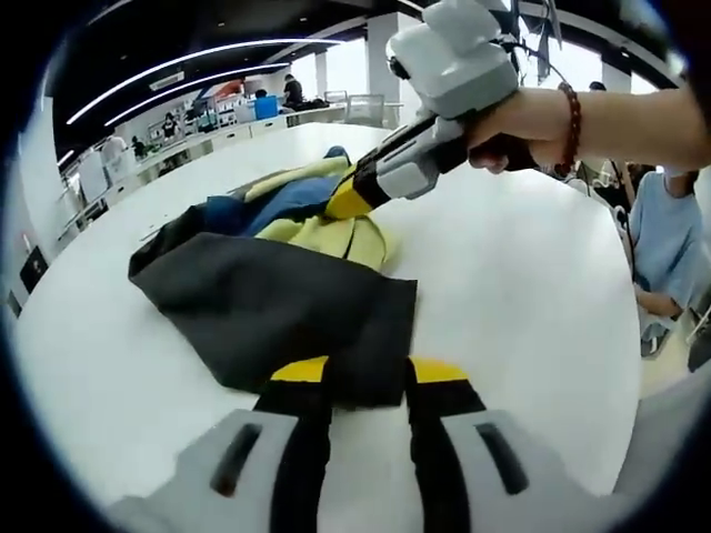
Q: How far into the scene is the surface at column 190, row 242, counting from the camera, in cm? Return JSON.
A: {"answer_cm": 14.0}
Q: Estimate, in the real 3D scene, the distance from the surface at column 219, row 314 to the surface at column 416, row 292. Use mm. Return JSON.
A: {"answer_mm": 125}
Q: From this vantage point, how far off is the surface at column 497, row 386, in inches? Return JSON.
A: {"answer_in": 4.1}
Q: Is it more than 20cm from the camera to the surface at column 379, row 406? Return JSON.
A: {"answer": false}
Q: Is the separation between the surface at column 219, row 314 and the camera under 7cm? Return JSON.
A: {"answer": false}
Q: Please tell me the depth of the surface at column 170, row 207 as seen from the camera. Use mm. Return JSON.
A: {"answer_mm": 325}
